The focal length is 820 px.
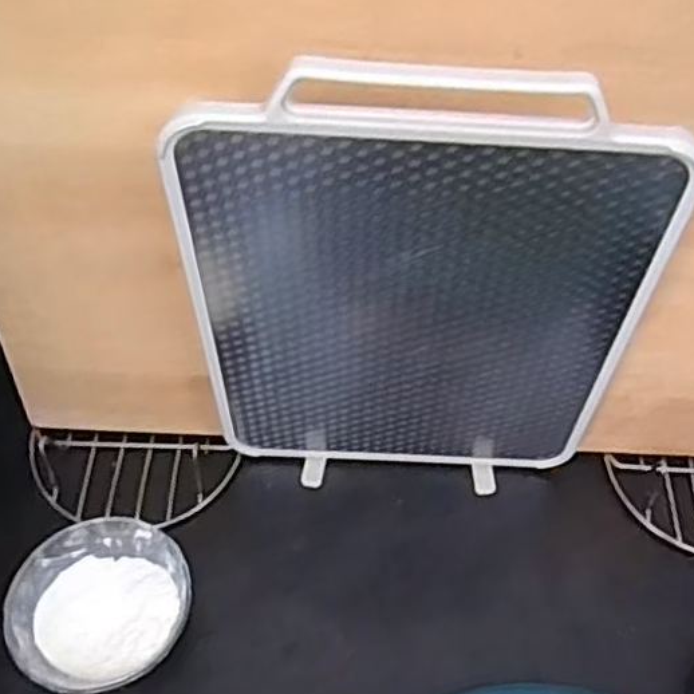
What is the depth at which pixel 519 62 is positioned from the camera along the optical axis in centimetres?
45.8

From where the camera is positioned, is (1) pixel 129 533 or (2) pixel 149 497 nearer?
(1) pixel 129 533

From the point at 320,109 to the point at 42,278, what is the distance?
28.7 cm

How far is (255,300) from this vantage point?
53.2 cm

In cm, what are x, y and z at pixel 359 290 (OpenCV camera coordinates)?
(0.9, -3.6, 51.9)

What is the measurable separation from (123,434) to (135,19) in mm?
359

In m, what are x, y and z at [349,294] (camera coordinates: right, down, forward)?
(0.002, -0.034, 0.523)

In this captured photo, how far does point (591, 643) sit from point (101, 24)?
0.556 metres

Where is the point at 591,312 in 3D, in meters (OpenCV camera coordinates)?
(0.157, -0.022, 0.518)

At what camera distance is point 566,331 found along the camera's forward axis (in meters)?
0.537

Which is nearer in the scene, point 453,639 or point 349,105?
point 349,105

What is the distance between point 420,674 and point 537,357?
26.0 centimetres

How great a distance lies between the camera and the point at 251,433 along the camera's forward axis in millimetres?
671

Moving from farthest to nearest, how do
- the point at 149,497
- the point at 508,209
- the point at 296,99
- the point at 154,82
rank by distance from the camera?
the point at 149,497 > the point at 154,82 > the point at 508,209 > the point at 296,99

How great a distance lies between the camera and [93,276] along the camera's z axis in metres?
0.596

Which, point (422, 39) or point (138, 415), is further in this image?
point (138, 415)

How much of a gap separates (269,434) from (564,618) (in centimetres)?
28.0

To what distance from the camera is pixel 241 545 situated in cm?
64.5

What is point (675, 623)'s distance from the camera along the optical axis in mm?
633

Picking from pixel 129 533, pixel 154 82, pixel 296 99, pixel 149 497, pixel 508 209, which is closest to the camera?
pixel 296 99

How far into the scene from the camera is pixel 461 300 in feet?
1.692

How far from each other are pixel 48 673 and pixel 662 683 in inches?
17.62

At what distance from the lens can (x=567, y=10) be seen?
0.441m
